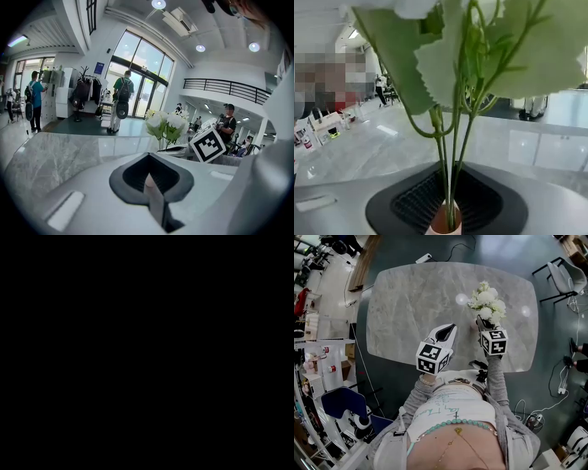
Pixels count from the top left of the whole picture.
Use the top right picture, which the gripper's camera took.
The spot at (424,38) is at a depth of 0.08 m.
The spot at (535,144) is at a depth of 0.30 m.
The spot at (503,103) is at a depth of 2.24 m.
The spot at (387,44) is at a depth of 0.09 m.
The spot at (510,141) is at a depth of 0.34 m.
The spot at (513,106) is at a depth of 2.05 m.
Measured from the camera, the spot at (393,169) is 0.34 m away.
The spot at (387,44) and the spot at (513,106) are 2.38 m apart.
